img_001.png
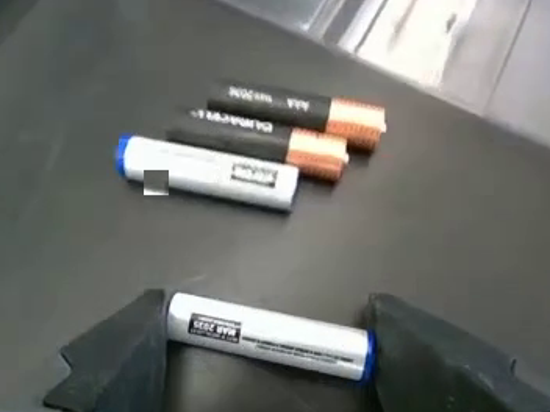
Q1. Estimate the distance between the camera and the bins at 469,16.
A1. ~5.9 inches.

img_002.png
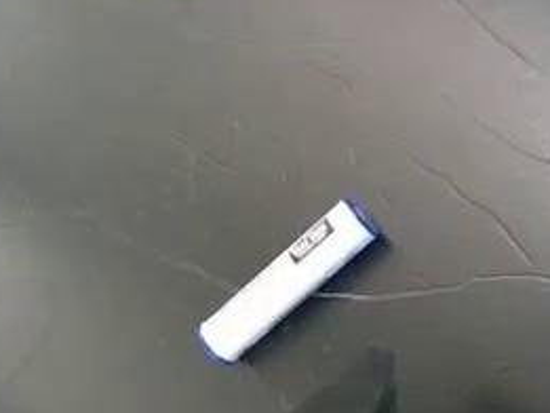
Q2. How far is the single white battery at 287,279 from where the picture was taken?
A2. ~5.6 inches.

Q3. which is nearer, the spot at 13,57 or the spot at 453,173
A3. The spot at 453,173.

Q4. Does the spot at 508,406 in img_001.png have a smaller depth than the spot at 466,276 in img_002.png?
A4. Yes.

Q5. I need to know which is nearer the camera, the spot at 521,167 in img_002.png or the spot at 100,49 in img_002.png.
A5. The spot at 521,167 in img_002.png.

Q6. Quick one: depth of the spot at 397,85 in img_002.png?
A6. ~6.0 inches.

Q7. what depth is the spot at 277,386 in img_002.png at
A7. ~5.8 inches.

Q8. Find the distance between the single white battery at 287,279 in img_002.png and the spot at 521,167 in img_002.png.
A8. ~2.1 inches.

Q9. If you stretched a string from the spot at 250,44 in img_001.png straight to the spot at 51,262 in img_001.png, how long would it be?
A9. ~3.2 inches.

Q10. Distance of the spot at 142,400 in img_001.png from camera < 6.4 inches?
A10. Yes.

